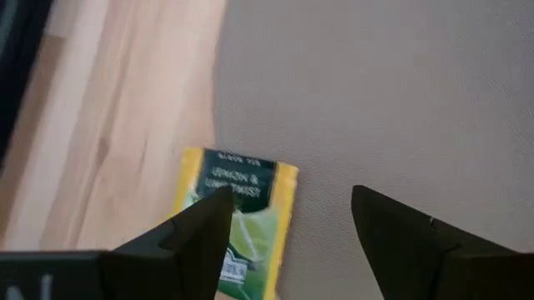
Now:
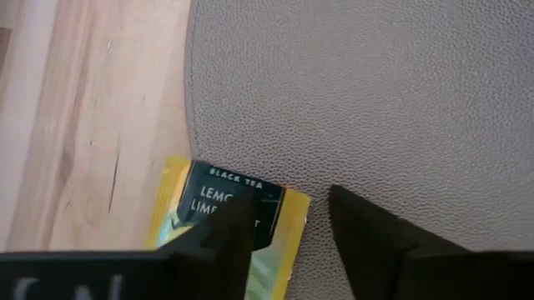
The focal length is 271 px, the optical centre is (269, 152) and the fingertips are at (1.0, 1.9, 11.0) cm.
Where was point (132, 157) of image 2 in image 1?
[158, 143]
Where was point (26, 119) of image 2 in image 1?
[73, 110]
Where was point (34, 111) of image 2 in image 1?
[80, 104]
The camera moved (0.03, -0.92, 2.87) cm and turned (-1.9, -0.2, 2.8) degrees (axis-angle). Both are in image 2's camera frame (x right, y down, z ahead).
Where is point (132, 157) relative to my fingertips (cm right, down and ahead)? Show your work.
Match in image 1: (158, 143)
Lens distortion: small
Without the rotation = (158, 143) rotated by (1.9, 0.2, -2.8) degrees = (158, 139)
Disparity in x = 158 - 132 = 26 px
Pixels from centre = 158 - 269 = -111 px
Depth = (focal length * move right - pixels from centre * move ahead) / disparity = (271 * 0.03 - (-111) * 2.87) / 26 = (8.13 - (-318.57)) / 26 = 326.7 / 26 = 12.6 cm
Right of the camera = (x - centre x) * depth / focal length = (132 - 269) * 12.6 / 271 = -6.4 cm
Down from the camera = (y - centre y) * depth / focal length = (157 - 152) * 12.6 / 271 = 0.2 cm
From the fingertips = (right, down, depth) - fingertips = (-6.4, 0.2, 12.6) - (1.0, 1.9, 11.0) = (-7.4, -1.7, 1.6) cm
Would closing now pinch that exact spot? no
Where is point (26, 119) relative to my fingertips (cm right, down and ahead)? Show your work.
Match in image 1: (73, 110)
Lens distortion: small
Without the rotation = (73, 110) rotated by (1.9, 0.2, -2.8) degrees = (71, 111)
Disparity in x = 71 - 26 = 45 px
Pixels from centre = 71 - 269 = -198 px
Depth = (focal length * move right - pixels from centre * move ahead) / disparity = (271 * 0.03 - (-198) * 2.87) / 45 = (8.13 - (-568.26)) / 45 = 576.39 / 45 = 12.8 cm
Right of the camera = (x - centre x) * depth / focal length = (26 - 269) * 12.8 / 271 = -11.5 cm
Down from the camera = (y - centre y) * depth / focal length = (119 - 152) * 12.8 / 271 = -1.6 cm
From the fingertips = (right, down, depth) - fingertips = (-11.5, -1.6, 12.8) - (1.0, 1.9, 11.0) = (-12.5, -3.5, 1.8) cm
Would closing now pinch that exact spot? no
